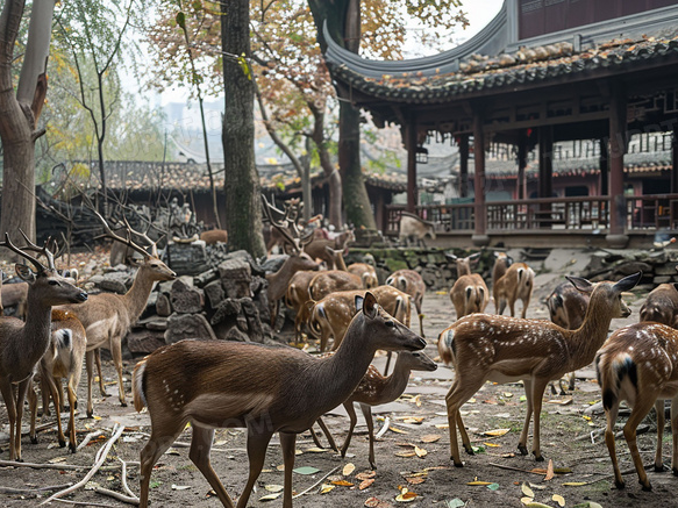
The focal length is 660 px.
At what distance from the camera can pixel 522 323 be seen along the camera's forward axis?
15.9 feet

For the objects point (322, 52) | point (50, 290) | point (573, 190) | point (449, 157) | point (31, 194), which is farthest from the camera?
point (449, 157)

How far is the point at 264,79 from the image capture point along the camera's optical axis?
889 inches

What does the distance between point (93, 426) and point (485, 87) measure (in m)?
11.7

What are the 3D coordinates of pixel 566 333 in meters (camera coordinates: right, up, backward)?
(1.68, -0.58, -4.86)

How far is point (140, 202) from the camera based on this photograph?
27050 mm

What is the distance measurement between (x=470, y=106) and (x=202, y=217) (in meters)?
15.0

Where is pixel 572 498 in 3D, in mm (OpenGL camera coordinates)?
(1369, -1431, -3869)

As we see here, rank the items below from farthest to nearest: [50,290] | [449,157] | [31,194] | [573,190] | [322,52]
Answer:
1. [449,157]
2. [573,190]
3. [322,52]
4. [31,194]
5. [50,290]

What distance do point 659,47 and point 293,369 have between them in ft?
37.6

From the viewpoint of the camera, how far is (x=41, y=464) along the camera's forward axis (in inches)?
176

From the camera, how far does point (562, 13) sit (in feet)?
54.5

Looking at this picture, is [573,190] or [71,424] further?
[573,190]

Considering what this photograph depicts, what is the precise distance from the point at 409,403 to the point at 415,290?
397 cm

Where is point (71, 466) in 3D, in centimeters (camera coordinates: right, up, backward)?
(-181, -144, -443)

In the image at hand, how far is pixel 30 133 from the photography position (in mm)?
11559

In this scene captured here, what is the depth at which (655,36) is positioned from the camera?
14.4 metres

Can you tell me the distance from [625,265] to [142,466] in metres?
11.5

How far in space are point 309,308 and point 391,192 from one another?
19956mm

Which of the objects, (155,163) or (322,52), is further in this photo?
(155,163)

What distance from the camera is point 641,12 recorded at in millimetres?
15445

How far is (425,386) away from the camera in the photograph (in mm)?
7054

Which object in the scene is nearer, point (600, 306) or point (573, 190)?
point (600, 306)
